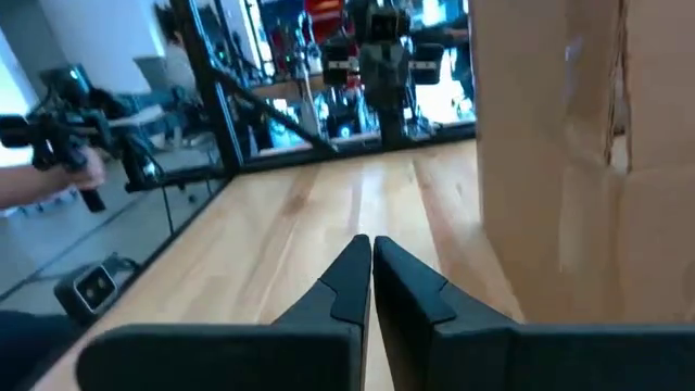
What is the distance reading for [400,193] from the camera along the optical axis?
1.924 feet

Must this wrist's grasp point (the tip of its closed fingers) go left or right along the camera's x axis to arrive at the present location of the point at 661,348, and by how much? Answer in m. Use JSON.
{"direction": "right", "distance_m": 0.020}

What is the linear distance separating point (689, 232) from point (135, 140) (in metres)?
1.011

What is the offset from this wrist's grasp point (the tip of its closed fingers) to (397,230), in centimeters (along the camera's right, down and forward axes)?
(5.9, 2.8, 37.1)

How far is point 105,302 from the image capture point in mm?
418

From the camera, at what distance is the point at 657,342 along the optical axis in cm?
3.4

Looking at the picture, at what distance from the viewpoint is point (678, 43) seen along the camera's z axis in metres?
0.122

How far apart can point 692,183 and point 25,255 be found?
3424mm

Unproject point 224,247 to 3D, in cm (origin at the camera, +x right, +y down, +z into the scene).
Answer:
(-18.4, 7.5, 52.7)

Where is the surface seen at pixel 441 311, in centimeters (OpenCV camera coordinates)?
(1.7, 2.0, 6.2)

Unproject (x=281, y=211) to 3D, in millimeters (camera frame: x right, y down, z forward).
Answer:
(-113, 25, 611)

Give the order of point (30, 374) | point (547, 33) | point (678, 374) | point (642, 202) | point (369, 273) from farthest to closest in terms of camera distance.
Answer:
point (30, 374)
point (547, 33)
point (642, 202)
point (369, 273)
point (678, 374)

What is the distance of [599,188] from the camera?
0.508 ft

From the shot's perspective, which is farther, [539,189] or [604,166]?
[539,189]

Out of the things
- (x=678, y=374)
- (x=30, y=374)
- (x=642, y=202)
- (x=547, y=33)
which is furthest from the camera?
(x=30, y=374)

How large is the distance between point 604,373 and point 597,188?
15.1cm

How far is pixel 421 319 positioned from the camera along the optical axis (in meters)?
0.061

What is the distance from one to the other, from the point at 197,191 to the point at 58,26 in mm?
3666

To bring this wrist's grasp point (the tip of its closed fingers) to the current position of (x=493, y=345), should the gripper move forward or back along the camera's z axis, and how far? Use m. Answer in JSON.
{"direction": "back", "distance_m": 0.071}

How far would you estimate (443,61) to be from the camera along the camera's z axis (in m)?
0.555

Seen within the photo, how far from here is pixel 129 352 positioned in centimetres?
3.4

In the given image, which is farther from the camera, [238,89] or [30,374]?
[238,89]

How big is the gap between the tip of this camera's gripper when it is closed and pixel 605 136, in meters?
0.112

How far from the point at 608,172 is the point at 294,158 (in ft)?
2.353

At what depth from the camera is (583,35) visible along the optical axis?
0.150 m

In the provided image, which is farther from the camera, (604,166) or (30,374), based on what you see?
(30,374)

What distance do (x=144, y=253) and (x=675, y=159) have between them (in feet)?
2.035
